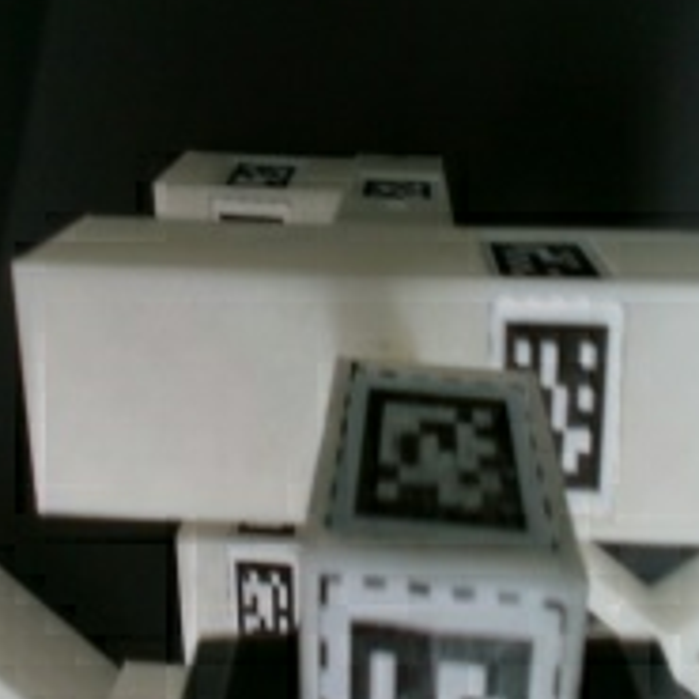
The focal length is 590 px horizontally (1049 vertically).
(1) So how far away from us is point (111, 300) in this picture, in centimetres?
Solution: 12.2 centimetres.
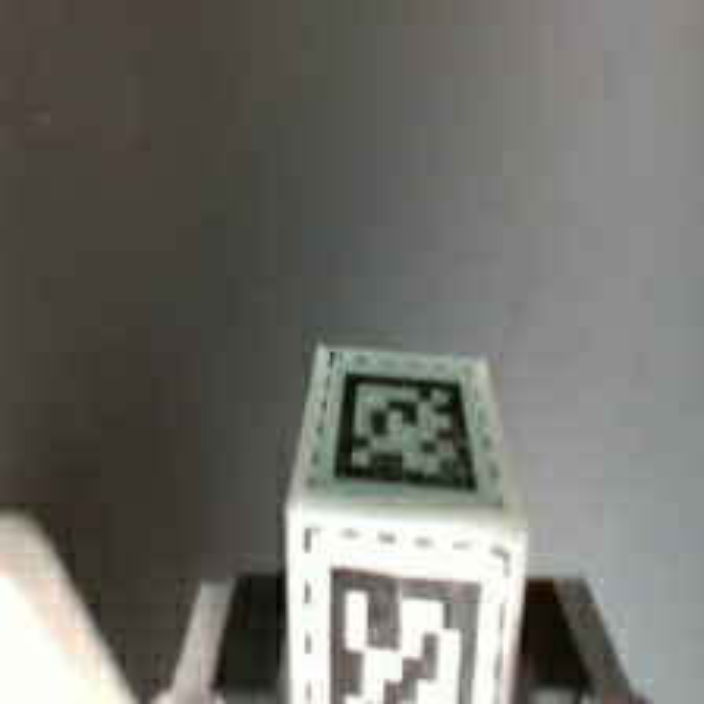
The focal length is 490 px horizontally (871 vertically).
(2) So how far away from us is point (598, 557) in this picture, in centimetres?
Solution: 20.7 centimetres.
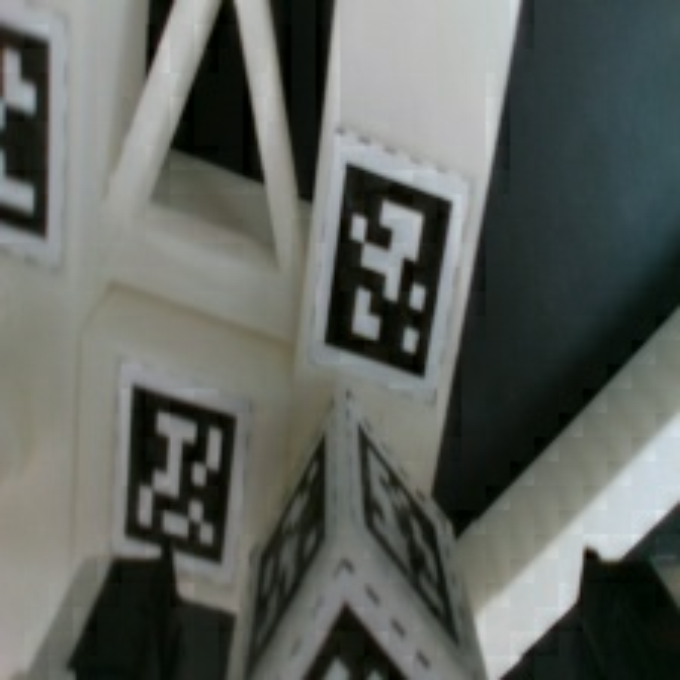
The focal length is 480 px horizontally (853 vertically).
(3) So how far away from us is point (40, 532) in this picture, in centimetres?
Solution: 9.7 centimetres.
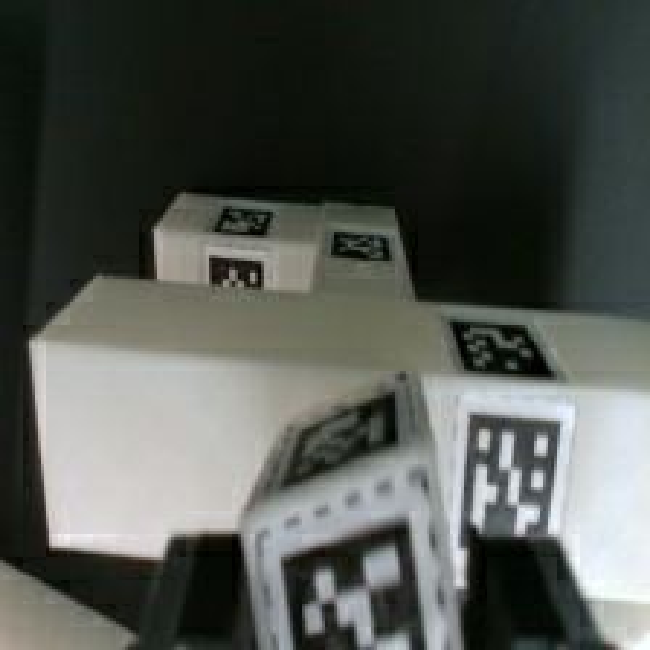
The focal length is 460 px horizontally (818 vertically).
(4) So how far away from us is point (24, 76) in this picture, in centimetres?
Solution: 19.1 centimetres.
